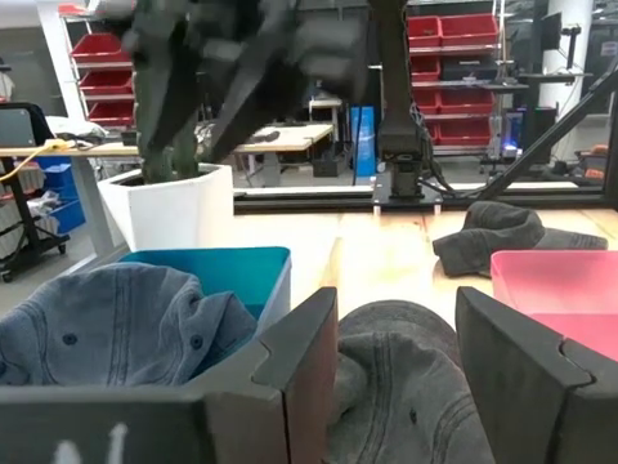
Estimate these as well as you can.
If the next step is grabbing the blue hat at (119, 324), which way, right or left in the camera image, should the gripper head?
left

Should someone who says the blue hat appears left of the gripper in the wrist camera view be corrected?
no

